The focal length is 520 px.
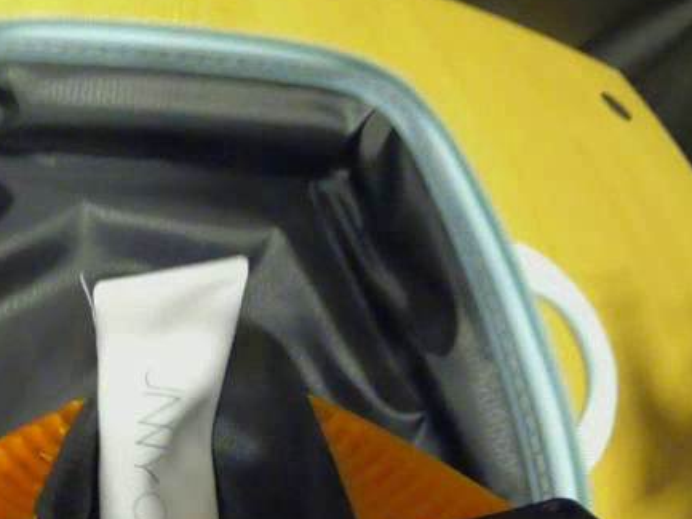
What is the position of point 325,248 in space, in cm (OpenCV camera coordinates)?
(-0.9, -0.6, 23.7)

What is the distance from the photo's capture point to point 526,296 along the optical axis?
17.9 centimetres

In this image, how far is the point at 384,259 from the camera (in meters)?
0.23

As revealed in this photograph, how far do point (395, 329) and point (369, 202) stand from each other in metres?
0.07

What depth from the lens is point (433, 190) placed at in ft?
0.69

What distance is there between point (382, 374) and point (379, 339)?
0.059ft

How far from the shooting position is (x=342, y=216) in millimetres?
250

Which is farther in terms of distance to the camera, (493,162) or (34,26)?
(493,162)

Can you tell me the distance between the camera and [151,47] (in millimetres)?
174

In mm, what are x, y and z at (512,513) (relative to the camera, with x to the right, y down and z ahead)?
(33, 52, 80)

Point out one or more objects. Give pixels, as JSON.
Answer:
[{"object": "tube", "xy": [159, 465]}]

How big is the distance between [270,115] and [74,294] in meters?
0.12

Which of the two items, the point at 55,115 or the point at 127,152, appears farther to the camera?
the point at 127,152

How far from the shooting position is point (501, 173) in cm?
36.6

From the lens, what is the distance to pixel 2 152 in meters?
0.18

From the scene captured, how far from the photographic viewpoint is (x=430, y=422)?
0.20m

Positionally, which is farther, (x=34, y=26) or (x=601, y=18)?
(x=601, y=18)

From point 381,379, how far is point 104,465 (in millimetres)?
126
